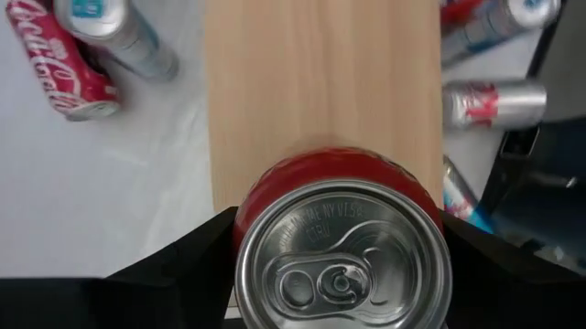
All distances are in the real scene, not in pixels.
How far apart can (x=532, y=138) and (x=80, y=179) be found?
22.36 inches

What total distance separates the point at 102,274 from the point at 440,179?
40.8 centimetres

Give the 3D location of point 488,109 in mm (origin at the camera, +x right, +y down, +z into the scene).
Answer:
(226, -68, 343)

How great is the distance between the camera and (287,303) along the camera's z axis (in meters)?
0.08

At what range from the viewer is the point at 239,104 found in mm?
235

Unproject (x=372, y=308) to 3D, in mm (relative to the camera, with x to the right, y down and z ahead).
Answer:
(20, 37, 76)

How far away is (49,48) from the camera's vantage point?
0.29 m

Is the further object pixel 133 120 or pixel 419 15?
pixel 133 120

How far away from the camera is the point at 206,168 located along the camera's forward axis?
0.38 meters

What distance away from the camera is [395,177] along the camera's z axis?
0.266ft

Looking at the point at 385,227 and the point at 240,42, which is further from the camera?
the point at 240,42

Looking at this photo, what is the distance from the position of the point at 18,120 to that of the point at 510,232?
2.070ft

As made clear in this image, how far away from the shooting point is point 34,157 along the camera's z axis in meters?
0.35

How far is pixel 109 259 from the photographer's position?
37.1 centimetres

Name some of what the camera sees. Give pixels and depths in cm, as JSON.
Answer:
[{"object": "red can", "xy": [343, 247], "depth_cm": 7.7}]

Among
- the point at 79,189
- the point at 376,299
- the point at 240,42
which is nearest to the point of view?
the point at 376,299

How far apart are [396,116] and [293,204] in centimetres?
20.0

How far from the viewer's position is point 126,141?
14.39 inches
